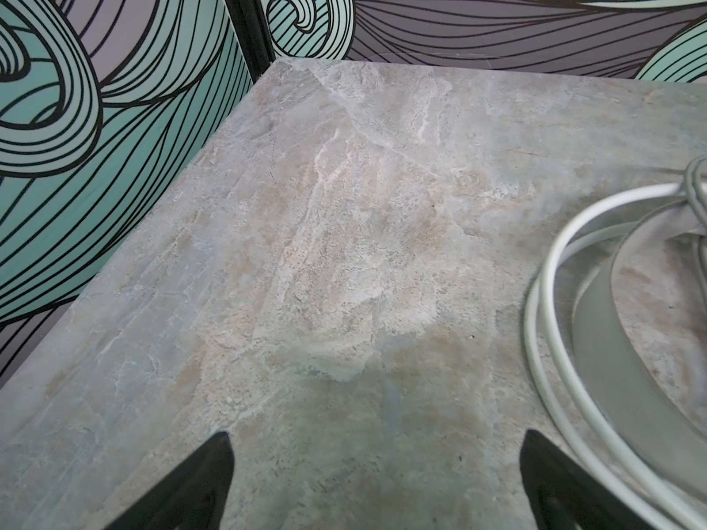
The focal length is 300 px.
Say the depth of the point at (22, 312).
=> 234 mm.
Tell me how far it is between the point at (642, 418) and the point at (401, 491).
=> Looks like 104 mm.
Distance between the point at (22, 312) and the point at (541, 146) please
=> Around 425 mm.
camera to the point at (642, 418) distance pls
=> The camera is 109 mm from the point at (642, 418).
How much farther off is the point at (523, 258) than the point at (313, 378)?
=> Just about 27 mm.
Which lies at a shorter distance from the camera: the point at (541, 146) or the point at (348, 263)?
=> I'd say the point at (348, 263).
